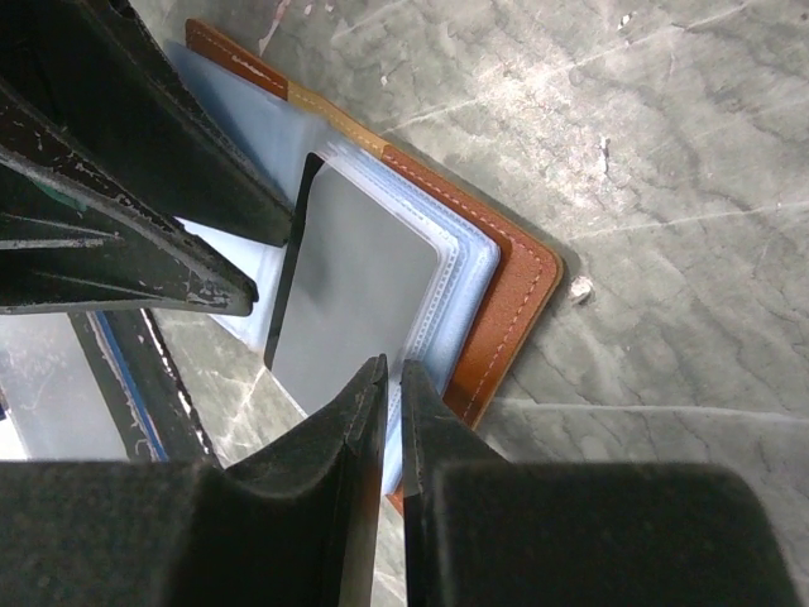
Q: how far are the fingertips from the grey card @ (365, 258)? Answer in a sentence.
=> The gap from the gripper tips to the grey card @ (365, 258) is around 3.1 cm.
